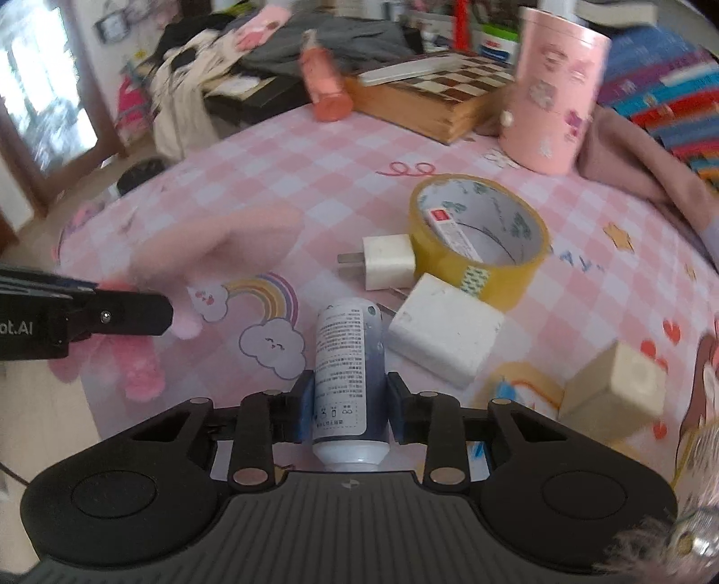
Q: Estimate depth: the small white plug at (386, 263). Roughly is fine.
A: 18 centimetres
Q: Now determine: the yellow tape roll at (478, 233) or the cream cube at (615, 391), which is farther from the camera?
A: the yellow tape roll
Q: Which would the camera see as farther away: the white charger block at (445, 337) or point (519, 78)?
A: point (519, 78)
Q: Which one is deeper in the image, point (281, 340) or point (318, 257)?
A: point (318, 257)
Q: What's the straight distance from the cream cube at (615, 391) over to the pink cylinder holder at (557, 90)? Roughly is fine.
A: 25 centimetres
